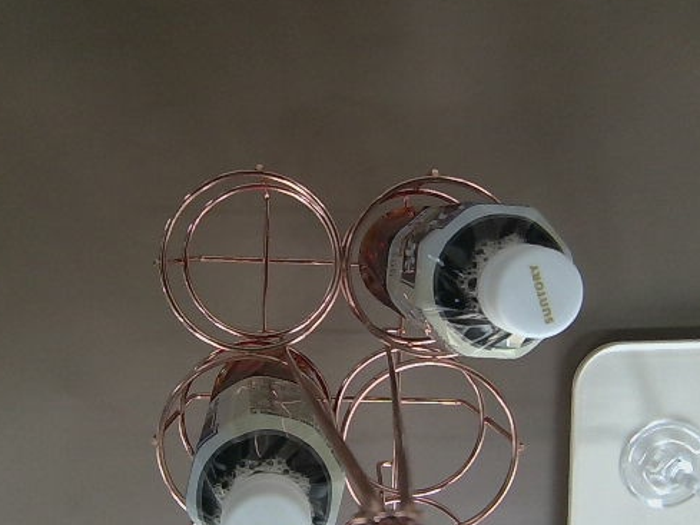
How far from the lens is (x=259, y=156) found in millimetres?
476

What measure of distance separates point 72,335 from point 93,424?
7.0 centimetres

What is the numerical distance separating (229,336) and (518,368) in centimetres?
21.9

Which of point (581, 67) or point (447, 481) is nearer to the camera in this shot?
point (581, 67)

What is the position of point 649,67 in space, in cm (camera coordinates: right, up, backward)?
(21.0, 13.6, -48.1)

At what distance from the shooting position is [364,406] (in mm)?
504

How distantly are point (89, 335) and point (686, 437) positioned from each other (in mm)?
457

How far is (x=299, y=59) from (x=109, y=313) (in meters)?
0.230

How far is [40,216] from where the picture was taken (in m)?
0.473

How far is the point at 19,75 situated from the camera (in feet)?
1.510

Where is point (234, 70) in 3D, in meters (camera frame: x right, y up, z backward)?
(-0.081, 0.133, -0.467)

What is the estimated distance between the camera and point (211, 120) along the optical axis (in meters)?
0.471

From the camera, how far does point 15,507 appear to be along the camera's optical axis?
0.500 m

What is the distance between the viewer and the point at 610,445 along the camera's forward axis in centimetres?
51.4

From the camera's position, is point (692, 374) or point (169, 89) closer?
point (169, 89)

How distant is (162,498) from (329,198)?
10.46 inches

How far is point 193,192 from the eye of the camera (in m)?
0.475

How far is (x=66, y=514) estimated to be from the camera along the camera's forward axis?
0.503 meters

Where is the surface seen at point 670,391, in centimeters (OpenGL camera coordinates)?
(24.3, -9.8, -51.1)

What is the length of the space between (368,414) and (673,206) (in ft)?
0.887

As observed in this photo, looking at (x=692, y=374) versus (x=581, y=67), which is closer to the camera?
(x=581, y=67)
